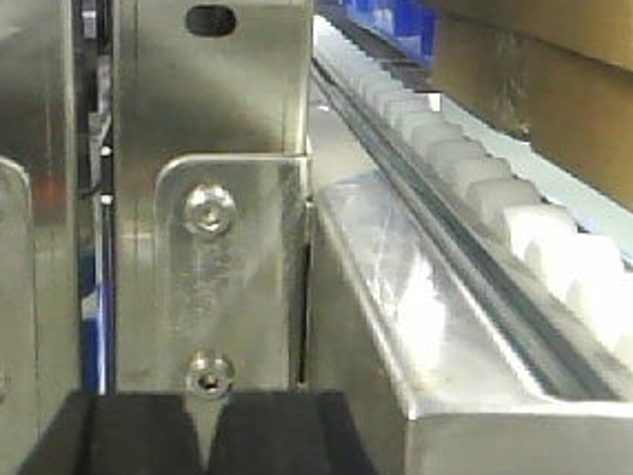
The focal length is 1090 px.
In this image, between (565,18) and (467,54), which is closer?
(565,18)

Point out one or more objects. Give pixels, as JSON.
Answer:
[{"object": "white rollers", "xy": [545, 245]}]

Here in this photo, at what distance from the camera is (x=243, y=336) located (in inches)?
10.54

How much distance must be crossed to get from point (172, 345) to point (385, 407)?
158 millimetres

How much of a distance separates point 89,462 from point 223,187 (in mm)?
170

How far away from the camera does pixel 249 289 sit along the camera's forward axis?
26.7 cm

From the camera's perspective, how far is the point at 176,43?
0.803ft

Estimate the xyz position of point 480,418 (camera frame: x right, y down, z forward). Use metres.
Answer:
(0.014, 0.016, 0.102)

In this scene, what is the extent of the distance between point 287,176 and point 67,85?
56 millimetres

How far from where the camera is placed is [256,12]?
243 mm

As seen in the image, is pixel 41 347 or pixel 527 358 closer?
pixel 527 358

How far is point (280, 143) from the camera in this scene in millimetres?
258

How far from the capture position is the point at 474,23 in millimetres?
519

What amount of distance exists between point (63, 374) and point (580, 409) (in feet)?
0.61

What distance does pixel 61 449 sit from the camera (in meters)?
0.09

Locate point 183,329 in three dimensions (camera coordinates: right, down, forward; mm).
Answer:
(-32, 23, 267)

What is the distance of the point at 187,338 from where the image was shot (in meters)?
0.27

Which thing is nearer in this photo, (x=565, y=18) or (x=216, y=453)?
(x=216, y=453)
